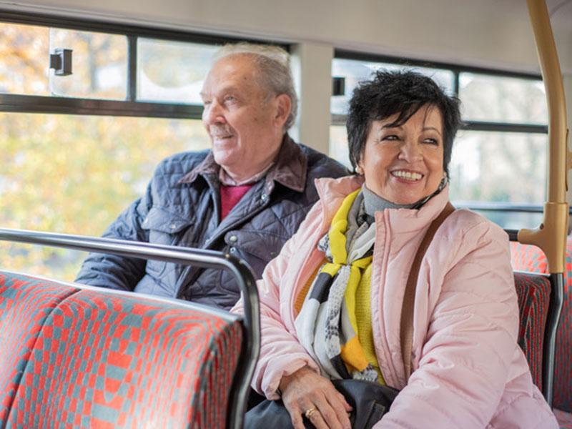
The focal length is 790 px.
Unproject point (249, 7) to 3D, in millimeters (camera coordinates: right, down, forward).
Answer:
(-194, -1088, 4148)

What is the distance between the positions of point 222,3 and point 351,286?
2490mm

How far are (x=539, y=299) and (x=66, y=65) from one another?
2.30 m

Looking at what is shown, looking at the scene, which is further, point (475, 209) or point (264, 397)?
point (475, 209)

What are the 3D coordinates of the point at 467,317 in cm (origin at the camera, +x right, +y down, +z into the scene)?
(41, 23, 177)

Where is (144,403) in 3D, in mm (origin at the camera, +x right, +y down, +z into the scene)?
(-259, 346, 1441)

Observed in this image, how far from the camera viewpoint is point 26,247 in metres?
3.70

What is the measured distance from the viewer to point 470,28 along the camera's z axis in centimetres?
543

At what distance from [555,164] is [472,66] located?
3642 mm

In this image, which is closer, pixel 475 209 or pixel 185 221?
pixel 185 221

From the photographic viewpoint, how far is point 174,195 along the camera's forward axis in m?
2.82

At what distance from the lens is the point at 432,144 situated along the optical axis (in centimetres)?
203

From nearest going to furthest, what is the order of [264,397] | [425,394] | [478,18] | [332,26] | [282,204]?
[425,394] < [264,397] < [282,204] < [332,26] < [478,18]

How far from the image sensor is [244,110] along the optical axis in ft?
9.38

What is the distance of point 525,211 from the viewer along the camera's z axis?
4.80 m

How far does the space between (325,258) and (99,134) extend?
199cm

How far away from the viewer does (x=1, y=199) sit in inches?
137

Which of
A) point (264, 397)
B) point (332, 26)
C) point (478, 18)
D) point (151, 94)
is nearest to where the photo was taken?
point (264, 397)

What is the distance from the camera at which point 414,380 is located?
69.1 inches

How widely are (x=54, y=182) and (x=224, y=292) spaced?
156 cm

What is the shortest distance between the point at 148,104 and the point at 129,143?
0.69 feet

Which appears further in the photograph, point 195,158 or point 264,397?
point 195,158

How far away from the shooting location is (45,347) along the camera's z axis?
1630mm
